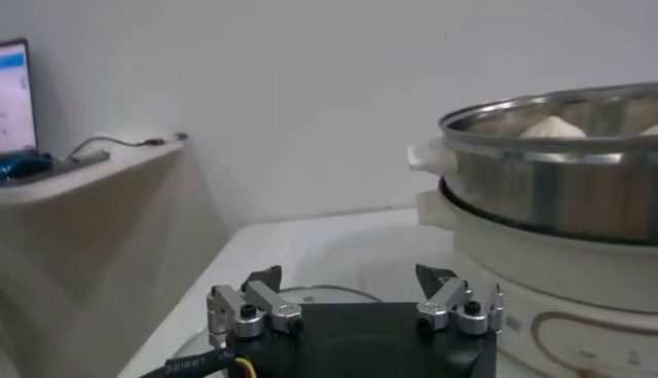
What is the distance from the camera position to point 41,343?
0.921 m

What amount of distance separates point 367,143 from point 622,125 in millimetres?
398

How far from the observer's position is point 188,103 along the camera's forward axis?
692 mm

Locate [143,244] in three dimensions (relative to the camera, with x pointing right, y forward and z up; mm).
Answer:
(-449, 798, -125)

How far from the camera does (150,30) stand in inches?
25.78

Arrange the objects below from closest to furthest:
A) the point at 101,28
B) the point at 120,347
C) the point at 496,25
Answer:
the point at 496,25, the point at 101,28, the point at 120,347

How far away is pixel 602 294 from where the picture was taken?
0.801 ft

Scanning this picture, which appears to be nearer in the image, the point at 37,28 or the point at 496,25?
the point at 496,25

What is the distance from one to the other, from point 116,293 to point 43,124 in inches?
16.87

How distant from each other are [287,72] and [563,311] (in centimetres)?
57.5

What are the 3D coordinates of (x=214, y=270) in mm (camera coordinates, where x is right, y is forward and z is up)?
(-204, 582, -135)

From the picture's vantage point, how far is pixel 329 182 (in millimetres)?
716

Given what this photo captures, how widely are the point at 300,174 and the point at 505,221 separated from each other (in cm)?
49.1

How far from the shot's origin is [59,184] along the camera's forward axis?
1.479 feet

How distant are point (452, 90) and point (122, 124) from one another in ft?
2.247

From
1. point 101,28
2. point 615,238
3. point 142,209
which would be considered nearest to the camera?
point 615,238

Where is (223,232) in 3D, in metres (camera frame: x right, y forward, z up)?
(-0.249, 0.773, -0.093)

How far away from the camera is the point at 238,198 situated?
74.6 centimetres

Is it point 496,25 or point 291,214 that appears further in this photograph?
point 291,214

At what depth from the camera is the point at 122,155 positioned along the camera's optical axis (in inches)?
22.99

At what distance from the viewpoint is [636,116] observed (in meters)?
0.379

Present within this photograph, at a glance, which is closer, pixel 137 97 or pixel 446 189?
pixel 446 189

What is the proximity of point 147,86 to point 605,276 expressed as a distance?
78.3 cm
